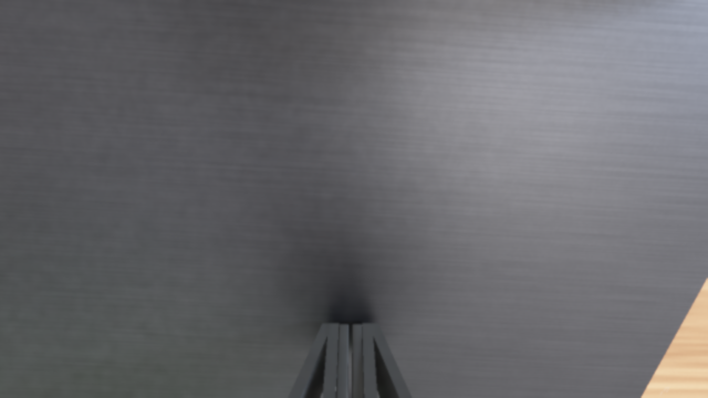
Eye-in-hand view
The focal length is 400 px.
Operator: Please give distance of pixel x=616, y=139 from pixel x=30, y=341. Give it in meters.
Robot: 0.147 m.
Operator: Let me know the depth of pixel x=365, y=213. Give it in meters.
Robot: 0.087 m.
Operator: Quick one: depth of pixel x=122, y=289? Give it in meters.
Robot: 0.096 m.
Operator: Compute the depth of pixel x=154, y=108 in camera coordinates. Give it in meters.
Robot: 0.077 m.
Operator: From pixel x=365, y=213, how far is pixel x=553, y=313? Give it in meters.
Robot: 0.055 m.
